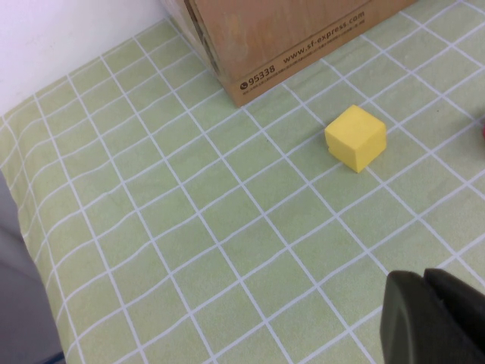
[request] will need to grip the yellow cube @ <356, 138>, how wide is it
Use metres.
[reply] 0.048
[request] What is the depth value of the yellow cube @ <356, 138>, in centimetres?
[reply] 37.9
